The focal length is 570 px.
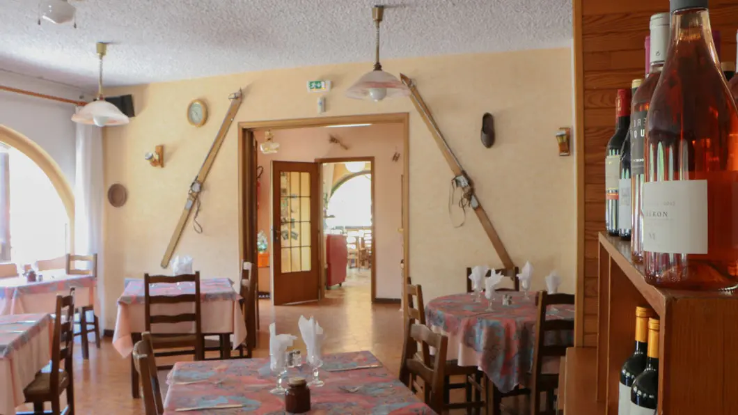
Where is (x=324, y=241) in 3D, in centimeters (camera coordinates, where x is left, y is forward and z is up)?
(73, 951, -57)

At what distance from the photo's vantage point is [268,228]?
931 centimetres

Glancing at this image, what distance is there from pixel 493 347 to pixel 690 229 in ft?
9.96

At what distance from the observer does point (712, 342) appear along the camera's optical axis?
529 millimetres

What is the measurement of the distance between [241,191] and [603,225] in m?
4.72

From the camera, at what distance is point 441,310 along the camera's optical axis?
3.81m

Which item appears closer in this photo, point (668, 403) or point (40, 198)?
point (668, 403)

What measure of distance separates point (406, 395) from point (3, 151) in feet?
21.2

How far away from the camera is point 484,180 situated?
17.2 ft

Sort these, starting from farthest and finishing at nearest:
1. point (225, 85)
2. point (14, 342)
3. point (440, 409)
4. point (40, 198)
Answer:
point (40, 198)
point (225, 85)
point (14, 342)
point (440, 409)

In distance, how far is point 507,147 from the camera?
5.19 m

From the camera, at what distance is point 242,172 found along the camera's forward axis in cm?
592

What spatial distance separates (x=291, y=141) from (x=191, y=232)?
10.5 feet

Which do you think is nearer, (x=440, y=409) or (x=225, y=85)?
(x=440, y=409)

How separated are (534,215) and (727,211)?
4698 millimetres

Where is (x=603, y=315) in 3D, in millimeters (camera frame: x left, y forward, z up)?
(-502, 1224, -231)

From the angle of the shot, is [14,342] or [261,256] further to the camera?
[261,256]

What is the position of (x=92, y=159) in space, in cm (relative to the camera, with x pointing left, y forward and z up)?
(305, 631, 53)

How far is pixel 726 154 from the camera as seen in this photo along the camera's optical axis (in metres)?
0.60

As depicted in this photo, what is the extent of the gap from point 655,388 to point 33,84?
6575 millimetres

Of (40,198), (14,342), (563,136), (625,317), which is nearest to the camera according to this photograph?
(625,317)

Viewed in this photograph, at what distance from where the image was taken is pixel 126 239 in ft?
21.0

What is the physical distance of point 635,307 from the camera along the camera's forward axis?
103cm
